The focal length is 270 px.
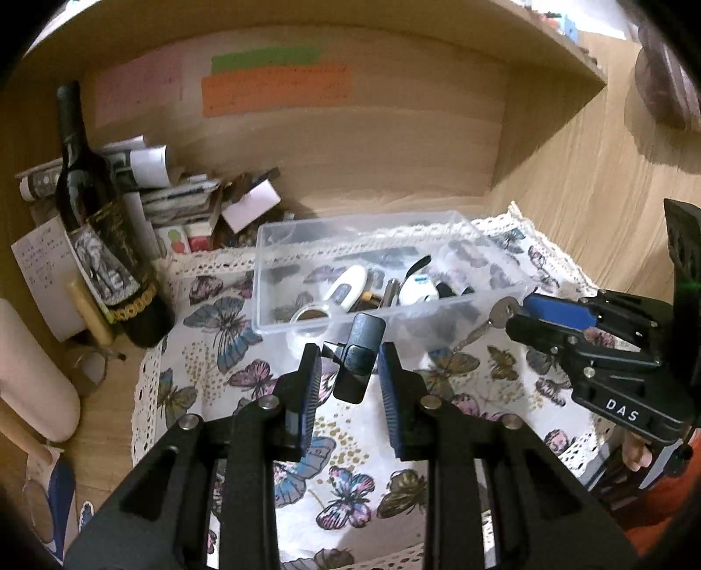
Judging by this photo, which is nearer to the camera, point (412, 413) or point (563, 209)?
point (412, 413)

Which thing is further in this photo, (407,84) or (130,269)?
(407,84)

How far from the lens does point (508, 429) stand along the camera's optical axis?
0.200ft

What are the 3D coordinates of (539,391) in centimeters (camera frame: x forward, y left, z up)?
(20.8, -19.1, -11.0)

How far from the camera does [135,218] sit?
0.674 ft

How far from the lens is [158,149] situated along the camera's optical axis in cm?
19.0

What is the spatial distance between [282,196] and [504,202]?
0.423 metres

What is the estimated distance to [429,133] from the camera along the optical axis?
0.389m

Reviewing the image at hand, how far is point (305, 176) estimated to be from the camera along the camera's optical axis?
38.0 cm

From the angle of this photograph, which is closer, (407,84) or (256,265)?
(256,265)

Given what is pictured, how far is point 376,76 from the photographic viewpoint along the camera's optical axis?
1.011 ft

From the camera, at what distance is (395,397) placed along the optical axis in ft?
0.276

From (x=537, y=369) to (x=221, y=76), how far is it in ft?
1.705

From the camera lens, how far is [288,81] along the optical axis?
28.2cm

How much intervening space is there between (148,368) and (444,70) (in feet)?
1.893

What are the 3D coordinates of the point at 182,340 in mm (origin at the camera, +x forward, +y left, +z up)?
(238, 175, -59)

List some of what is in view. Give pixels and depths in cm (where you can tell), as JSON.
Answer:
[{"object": "white thermometer-like stick", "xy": [346, 290], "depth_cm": 28.8}, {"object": "key", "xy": [504, 311], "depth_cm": 16.6}, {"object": "butterfly-print cloth", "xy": [219, 329], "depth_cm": 25.5}, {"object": "clear plastic box", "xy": [307, 322]}, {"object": "dark wine bottle", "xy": [101, 237]}, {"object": "small dark clip-like gadget", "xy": [359, 358], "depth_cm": 12.1}]

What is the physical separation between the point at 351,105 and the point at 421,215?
19.2 centimetres
